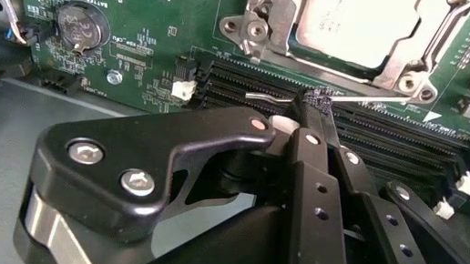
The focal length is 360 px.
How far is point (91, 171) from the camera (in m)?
0.069
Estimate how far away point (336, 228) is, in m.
0.082
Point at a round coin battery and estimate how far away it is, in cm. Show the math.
Pixel: (83, 26)
Endpoints: (74, 1), (91, 49)
Size in the image = sqrt((91 - 74)^2 + (49 - 1)^2) = 51 px
Real size ≈ 2.2 cm
Depth = focal length * real size / size in the image = 360 * 2.2 / 51 = 15.5 cm
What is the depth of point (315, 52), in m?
0.156
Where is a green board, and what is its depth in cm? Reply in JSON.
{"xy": [164, 11], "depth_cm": 15.9}
